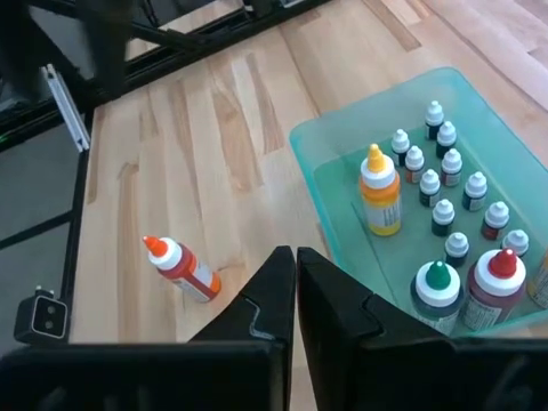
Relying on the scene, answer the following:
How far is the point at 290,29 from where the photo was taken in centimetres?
62.9

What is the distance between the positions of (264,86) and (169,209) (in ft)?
0.783

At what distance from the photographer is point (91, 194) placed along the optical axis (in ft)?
1.835

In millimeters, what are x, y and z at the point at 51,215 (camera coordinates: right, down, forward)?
(-1162, 51, 1910)

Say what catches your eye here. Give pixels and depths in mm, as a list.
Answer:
- green-topped bottle [434,284]: 245 mm
- red-topped bottle [494,280]: 240 mm
- yellow-orange dropper bottle [377,191]: 318 mm

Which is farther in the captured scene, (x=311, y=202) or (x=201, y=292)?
(x=311, y=202)

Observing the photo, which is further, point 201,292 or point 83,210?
point 83,210

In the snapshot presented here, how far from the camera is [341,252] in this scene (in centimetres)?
38.7

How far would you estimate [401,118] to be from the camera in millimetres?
424

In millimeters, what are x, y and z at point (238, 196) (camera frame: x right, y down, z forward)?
(-45, -11, 469)

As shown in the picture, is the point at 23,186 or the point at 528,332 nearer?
the point at 528,332

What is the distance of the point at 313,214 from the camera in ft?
1.382

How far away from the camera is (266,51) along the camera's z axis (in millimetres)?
616

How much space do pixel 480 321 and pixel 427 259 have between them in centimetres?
8.3

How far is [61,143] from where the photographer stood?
7.389ft

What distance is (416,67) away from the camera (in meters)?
0.492

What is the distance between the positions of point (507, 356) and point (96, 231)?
54.9 cm

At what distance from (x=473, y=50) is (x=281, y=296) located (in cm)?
52.4
